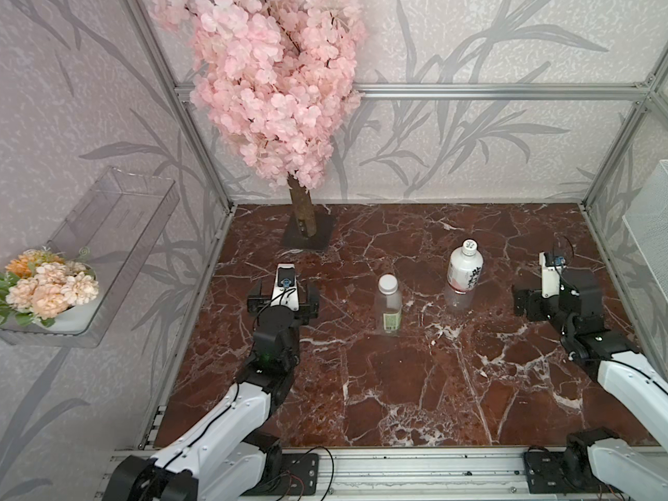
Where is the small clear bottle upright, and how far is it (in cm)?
(388, 297), 91.4 cm
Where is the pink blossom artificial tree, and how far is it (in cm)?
(291, 103), 65.0 cm
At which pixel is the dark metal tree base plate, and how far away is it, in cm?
(293, 238), 113.5 cm
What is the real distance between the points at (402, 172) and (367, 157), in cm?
12.3
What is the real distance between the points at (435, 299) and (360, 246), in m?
0.273
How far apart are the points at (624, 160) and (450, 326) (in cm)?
70.0
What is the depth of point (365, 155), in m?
1.140
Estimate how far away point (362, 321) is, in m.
0.968
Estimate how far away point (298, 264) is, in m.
1.081
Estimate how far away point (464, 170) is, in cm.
118.8
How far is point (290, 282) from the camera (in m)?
0.707
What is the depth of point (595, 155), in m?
1.149
